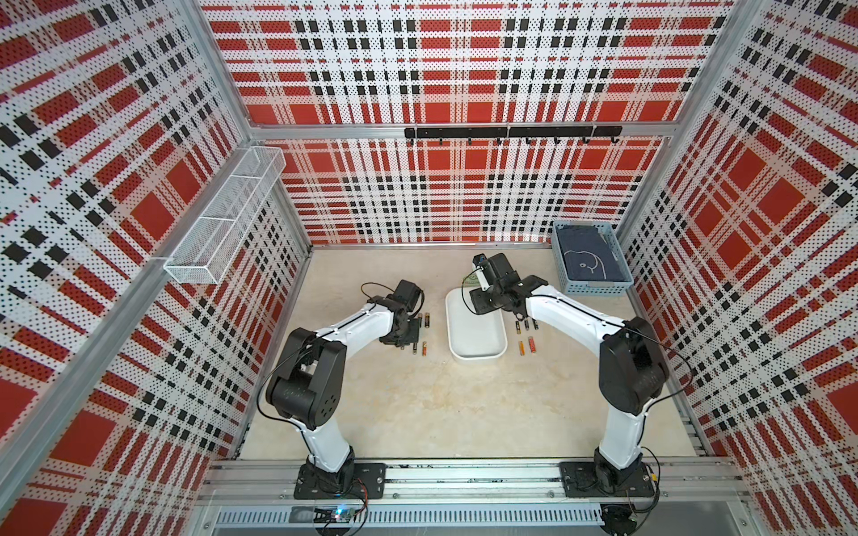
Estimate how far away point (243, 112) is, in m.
0.86
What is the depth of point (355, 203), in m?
1.15
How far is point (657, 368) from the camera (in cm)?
51.6
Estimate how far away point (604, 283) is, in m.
1.04
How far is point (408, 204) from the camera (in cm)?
115.7
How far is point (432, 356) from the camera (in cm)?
95.6
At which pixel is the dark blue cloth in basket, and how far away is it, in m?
(587, 253), 1.096 m
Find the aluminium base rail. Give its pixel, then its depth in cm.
(418, 496), 74.2 cm
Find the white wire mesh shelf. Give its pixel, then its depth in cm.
(202, 254), 69.7 cm
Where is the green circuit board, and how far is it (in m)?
(344, 514), 0.699 m
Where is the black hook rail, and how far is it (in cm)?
(556, 132), 90.3 cm
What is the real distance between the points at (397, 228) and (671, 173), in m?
0.91
